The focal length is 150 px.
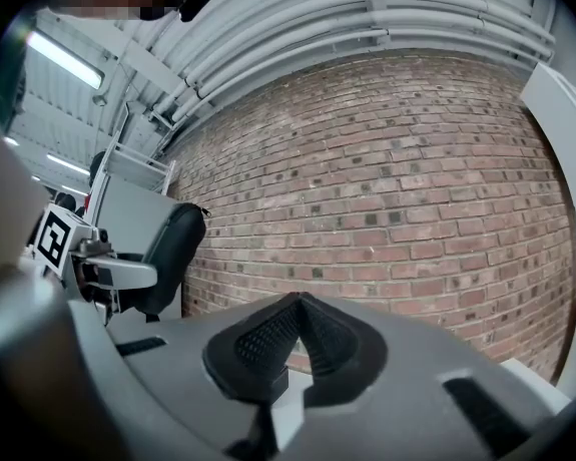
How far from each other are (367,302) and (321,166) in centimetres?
53.9

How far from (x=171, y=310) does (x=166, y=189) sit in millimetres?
1009

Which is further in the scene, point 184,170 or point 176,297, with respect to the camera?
point 184,170

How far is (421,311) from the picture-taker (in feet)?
1.149

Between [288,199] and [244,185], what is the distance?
11.35 inches

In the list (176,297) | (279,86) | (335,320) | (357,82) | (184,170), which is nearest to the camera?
(335,320)

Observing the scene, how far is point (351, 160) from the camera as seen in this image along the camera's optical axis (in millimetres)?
532

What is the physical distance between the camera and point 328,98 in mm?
633

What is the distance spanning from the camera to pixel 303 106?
69.9 centimetres

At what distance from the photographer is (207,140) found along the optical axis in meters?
1.117

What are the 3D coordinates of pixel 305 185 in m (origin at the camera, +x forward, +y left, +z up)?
(0.607, -0.070, 0.185)

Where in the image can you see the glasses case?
(174, 253)

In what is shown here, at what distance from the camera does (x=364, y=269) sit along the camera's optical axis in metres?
0.458

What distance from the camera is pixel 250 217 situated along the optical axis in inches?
28.01

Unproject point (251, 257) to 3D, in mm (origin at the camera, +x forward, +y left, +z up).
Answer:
(671, 162, -120)

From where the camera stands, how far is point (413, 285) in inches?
14.89

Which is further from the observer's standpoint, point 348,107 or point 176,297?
point 176,297

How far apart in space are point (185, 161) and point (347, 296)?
167.2 centimetres
